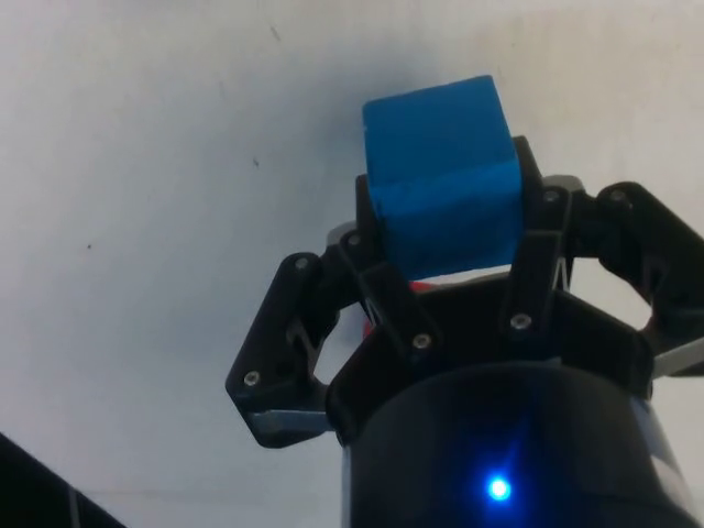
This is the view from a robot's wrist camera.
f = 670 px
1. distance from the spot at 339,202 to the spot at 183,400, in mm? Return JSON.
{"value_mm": 218}
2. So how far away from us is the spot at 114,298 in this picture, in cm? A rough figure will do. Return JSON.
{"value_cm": 41}
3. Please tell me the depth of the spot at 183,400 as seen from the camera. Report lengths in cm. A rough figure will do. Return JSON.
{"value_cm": 49}
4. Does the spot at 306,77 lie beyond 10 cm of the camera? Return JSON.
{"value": true}
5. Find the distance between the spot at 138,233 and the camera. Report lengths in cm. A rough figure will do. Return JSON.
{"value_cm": 37}
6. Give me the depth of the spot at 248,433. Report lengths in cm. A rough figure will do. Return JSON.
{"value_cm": 52}
